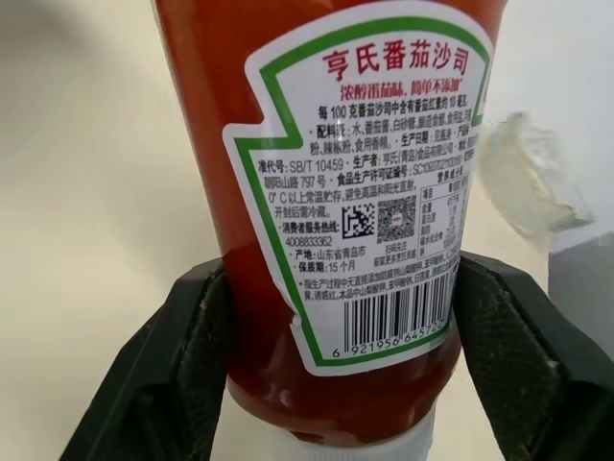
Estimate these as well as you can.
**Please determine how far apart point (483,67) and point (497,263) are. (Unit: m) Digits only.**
0.040

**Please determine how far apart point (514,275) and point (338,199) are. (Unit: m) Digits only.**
0.042

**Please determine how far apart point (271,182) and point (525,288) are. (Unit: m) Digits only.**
0.052

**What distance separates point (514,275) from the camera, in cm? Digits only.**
7.5

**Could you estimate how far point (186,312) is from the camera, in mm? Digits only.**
67

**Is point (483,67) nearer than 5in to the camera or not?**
yes

